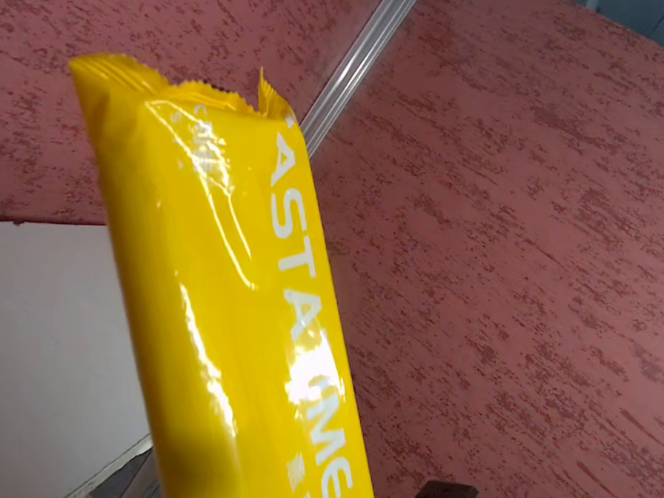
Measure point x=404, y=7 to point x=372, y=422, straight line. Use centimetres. 62.1 cm
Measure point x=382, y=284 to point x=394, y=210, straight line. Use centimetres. 11.2 cm
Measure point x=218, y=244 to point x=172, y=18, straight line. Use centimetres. 46.0 cm
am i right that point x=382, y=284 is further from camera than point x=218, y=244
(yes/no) yes
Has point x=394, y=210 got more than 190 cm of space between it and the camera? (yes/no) no
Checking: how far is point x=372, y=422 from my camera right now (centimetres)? 78.7 cm
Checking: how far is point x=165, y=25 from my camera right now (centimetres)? 48.7 cm
